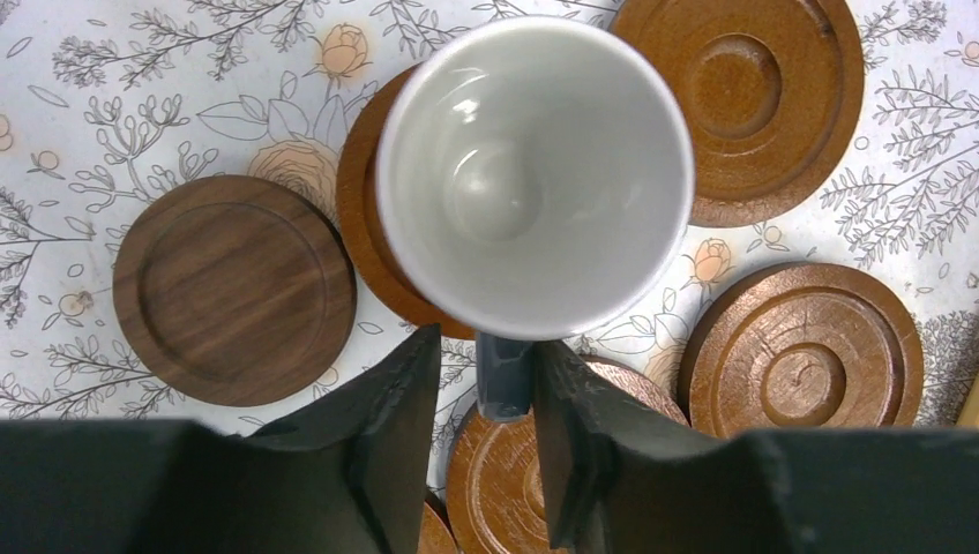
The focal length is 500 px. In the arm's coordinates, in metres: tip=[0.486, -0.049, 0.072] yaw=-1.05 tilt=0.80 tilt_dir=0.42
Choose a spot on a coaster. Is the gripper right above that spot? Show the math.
Coaster: at (232, 282)
Spot straight below the gripper: (484, 344)
Gap right in the picture ≈ -0.092 m
Gap up in the picture ≈ 0.016 m
Picture right, in the arm's axes = (cos(yaw), sin(yaw)) = (cos(-1.05), sin(-1.05)) = (0.498, -0.867)
Picture up, in the arm's axes = (-sin(yaw), cos(yaw)) = (0.867, 0.498)
Move = gap right × picture right + gap up × picture up = -0.092 × (0.498, -0.867) + 0.016 × (0.867, 0.498) = (-0.032, 0.088) m
Target = tip + move = (0.486, -0.049) + (-0.032, 0.088) = (0.454, 0.039) m
Length of the move = √((-0.032)² + 0.088²) = 0.094 m
Lined up (within 0.02 m)? 0.094 ≥ 0.02, so no
